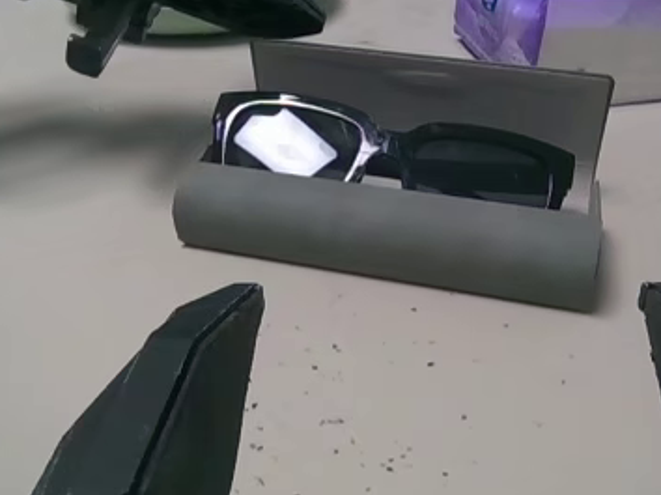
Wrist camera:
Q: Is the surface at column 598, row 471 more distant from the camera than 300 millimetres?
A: Nope
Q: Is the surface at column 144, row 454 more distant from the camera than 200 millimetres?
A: Nope
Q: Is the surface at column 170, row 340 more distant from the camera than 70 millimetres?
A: Yep
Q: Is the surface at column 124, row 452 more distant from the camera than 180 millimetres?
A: Nope
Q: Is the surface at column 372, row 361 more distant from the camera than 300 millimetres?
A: Nope
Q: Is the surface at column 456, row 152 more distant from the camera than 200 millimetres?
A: Yep
